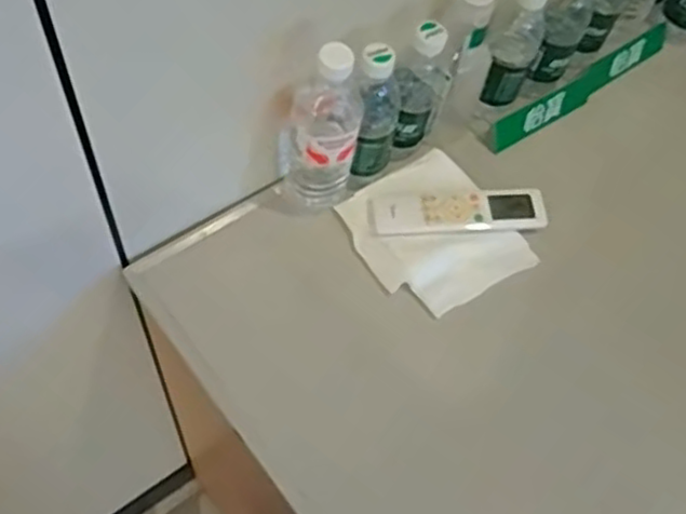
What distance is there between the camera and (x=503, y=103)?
87.2 cm

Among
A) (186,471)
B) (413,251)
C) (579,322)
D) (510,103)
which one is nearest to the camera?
(413,251)

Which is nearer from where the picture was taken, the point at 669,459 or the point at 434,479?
the point at 669,459

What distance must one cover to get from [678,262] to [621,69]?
0.839 feet

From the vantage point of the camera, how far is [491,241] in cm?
80.1

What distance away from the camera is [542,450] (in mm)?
931

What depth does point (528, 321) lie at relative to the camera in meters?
0.998

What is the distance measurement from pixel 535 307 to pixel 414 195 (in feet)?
0.993

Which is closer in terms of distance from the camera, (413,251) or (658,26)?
(413,251)

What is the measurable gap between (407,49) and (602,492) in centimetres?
54.9

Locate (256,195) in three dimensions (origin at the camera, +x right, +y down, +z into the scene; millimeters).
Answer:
(-94, -67, 824)

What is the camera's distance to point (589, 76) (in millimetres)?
936

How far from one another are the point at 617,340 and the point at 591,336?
3.2 cm

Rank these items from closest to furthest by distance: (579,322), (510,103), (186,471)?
(510,103)
(579,322)
(186,471)

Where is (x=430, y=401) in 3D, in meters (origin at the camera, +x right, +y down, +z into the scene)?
(0.118, 0.194, 1.015)

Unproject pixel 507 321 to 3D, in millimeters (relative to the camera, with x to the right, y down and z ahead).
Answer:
(221, 86, 1009)

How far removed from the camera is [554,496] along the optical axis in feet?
2.947

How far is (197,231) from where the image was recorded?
2.628 ft

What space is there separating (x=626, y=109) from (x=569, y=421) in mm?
429

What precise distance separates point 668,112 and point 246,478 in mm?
917

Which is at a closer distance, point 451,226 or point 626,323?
point 451,226

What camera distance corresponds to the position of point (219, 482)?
1.352 metres

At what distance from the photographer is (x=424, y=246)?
2.602 feet
